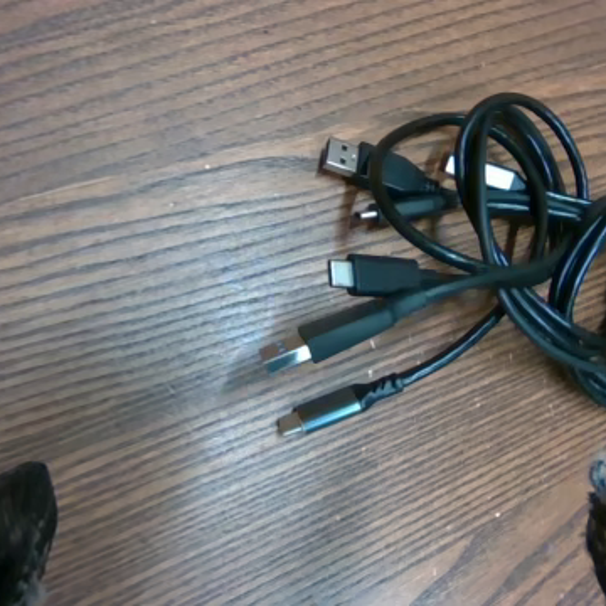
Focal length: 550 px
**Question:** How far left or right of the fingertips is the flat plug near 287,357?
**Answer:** left: 1.1 cm

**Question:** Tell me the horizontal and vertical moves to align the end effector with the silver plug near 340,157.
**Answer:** right: 0.5 cm, up: 3.1 cm

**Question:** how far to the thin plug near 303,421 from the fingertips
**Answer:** around 8.8 cm

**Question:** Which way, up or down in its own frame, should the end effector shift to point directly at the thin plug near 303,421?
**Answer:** down

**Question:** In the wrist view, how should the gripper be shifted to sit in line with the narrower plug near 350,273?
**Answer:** right: 0.7 cm, up: 1.2 cm

